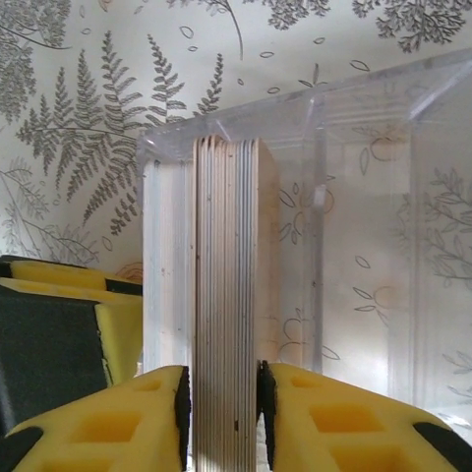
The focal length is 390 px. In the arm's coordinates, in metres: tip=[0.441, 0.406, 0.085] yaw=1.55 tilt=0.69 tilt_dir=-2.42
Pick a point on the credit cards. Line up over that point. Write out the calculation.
Credit cards: pixel (225, 275)
Where the gripper would land: (225, 382)
Error right in the picture ~ 0.002 m
Error up in the picture ~ 0.026 m
Picture right, in the arm's axes = (cos(yaw), sin(yaw)) = (cos(1.55), sin(1.55)) = (0.021, 1.000)
Picture up, in the arm's axes = (-sin(yaw), cos(yaw)) = (-1.000, 0.021)
Move = error right * picture right + error up * picture up = 0.002 * (0.021, 1.000) + 0.026 * (-1.000, 0.021) = (-0.026, 0.003) m
New position = tip + move = (0.441, 0.406) + (-0.026, 0.003) = (0.415, 0.409) m
Distance to move = sqrt((-0.026)**2 + 0.003**2) = 0.026 m
Lined up to begin with (within 0.02 m)? 0.026 >= 0.02, so no
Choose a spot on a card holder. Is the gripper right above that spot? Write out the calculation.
Card holder: pixel (414, 246)
Where the gripper would land: (225, 382)
Error right in the picture ~ 0.040 m
Error up in the picture ~ 0.033 m
Picture right, in the arm's axes = (cos(yaw), sin(yaw)) = (cos(1.55), sin(1.55)) = (0.021, 1.000)
Picture up, in the arm's axes = (-sin(yaw), cos(yaw)) = (-1.000, 0.021)
Move = error right * picture right + error up * picture up = 0.040 * (0.021, 1.000) + 0.033 * (-1.000, 0.021) = (-0.032, 0.041) m
New position = tip + move = (0.441, 0.406) + (-0.032, 0.041) = (0.409, 0.447) m
Distance to move = sqrt((-0.032)**2 + 0.041**2) = 0.052 m
Lined up (within 0.02 m)? 0.052 >= 0.02, so no
